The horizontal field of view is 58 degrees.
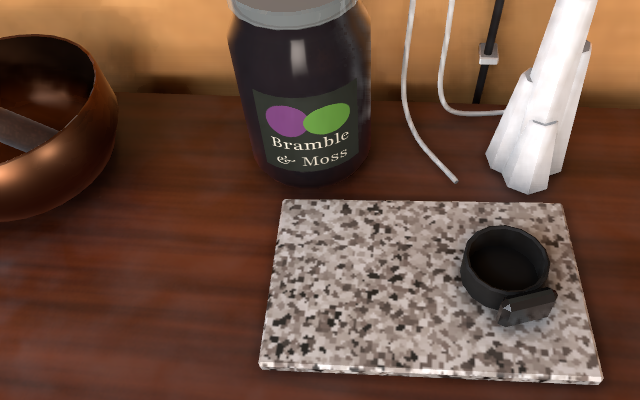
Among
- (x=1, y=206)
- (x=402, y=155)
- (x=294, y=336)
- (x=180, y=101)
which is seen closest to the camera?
(x=294, y=336)

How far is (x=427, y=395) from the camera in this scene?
338mm

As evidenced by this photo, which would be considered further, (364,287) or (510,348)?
(364,287)

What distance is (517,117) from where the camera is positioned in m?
0.40

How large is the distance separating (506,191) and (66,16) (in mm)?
407

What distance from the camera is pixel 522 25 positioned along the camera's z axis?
46.7 centimetres

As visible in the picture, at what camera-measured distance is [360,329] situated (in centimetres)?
35.7

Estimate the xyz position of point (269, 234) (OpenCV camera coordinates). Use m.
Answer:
(-0.037, 0.025, 0.419)

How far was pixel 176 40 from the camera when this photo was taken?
523 millimetres

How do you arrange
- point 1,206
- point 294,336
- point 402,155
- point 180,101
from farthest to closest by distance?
point 180,101 > point 402,155 > point 1,206 > point 294,336

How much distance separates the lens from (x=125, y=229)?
43.1 centimetres

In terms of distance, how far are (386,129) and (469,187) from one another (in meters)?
0.09

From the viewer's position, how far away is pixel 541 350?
341mm

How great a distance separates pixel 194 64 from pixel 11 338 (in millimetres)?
284

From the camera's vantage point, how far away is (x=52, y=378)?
0.36 m

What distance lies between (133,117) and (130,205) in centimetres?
10.2

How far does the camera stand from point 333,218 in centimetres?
41.3

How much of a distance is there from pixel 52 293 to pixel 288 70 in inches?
8.84

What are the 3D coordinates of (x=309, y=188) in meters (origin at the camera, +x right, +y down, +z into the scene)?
(-0.008, -0.009, 0.442)

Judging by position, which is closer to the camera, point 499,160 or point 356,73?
point 356,73

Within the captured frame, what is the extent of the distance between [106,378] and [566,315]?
0.29 meters

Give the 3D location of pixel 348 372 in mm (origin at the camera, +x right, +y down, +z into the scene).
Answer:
(17, 103, 346)
